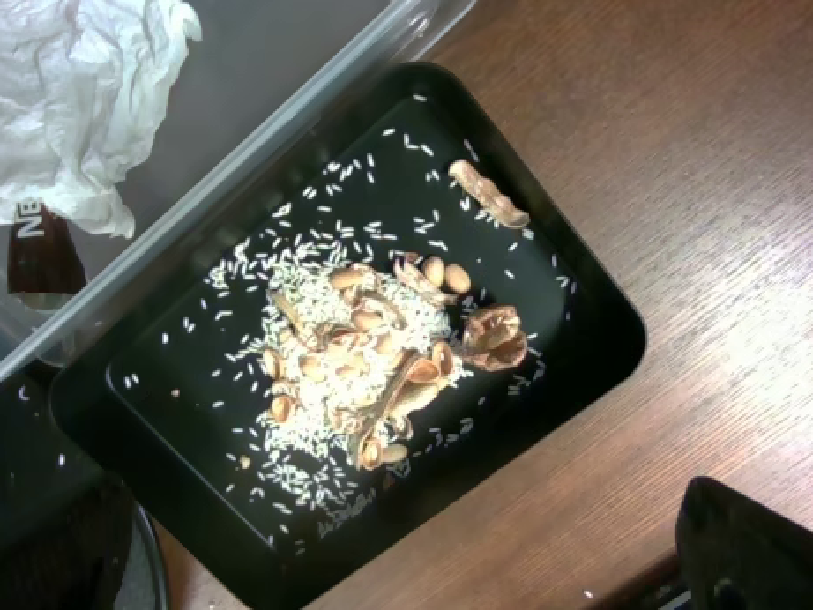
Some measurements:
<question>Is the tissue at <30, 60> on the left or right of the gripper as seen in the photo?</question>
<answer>Should be left.</answer>
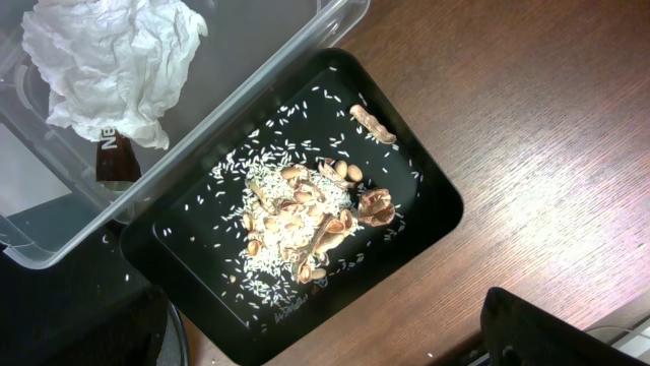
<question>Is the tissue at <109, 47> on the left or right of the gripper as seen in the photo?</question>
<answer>Should be left.</answer>
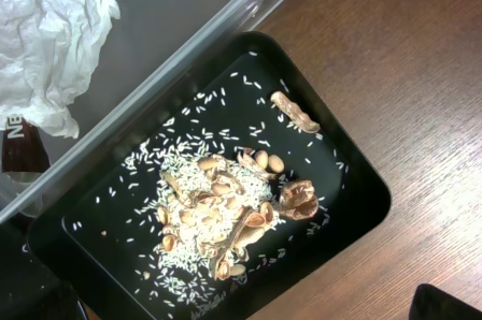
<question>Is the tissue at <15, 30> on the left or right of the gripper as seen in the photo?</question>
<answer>Should be left.</answer>
